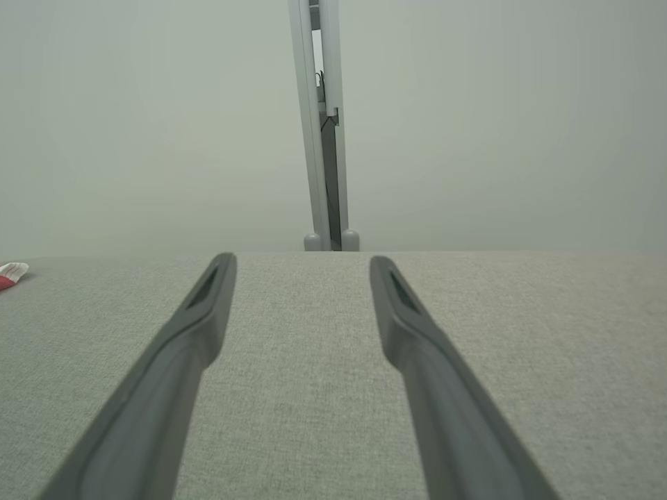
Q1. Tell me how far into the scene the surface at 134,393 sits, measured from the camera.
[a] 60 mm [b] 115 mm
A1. a

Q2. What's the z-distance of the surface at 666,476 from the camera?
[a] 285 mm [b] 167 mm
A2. b

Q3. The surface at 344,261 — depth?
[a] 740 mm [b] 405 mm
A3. b

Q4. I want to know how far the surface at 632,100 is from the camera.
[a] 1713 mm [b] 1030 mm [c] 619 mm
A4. c

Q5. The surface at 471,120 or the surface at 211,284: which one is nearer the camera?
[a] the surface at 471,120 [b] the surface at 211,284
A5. b

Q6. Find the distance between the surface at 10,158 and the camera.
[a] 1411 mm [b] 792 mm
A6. b

